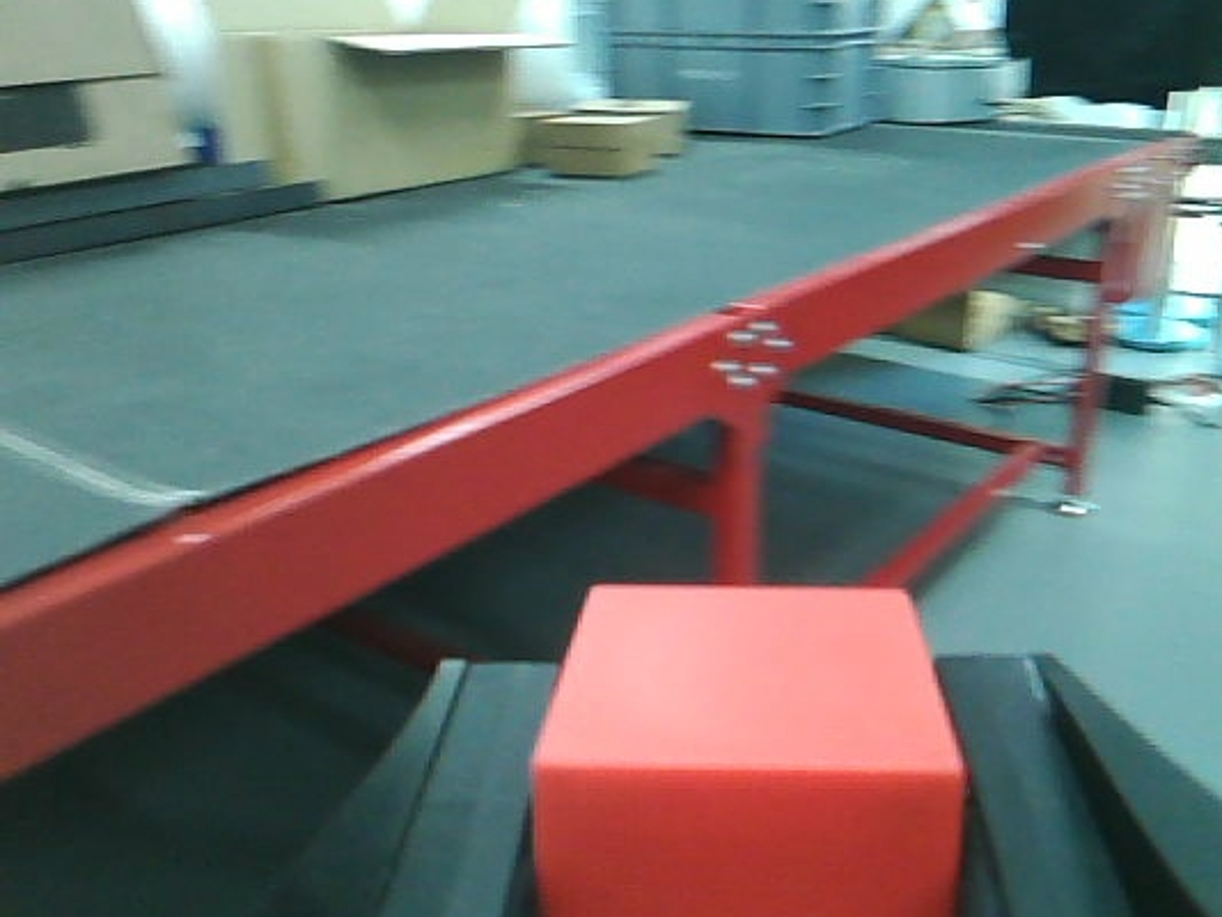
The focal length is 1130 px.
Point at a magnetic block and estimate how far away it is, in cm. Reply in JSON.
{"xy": [746, 794], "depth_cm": 6.4}
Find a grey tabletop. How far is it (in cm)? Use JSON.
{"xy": [347, 303], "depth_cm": 104.8}
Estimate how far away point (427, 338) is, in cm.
101.9
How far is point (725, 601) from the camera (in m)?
0.11
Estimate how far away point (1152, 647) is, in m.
1.96
